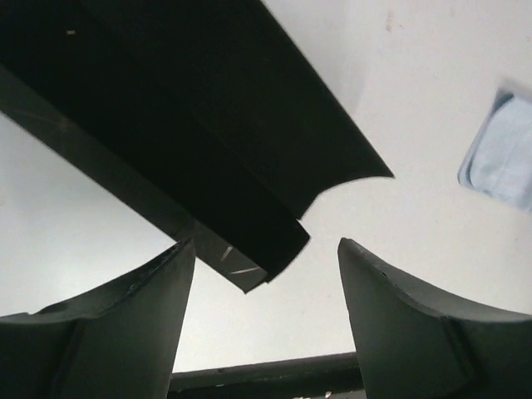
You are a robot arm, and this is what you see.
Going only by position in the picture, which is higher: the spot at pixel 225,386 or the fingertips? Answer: The fingertips.
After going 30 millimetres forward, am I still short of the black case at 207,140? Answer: Yes.
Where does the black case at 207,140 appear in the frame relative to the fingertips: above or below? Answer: Above.
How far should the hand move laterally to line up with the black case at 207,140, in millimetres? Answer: 30 to the left
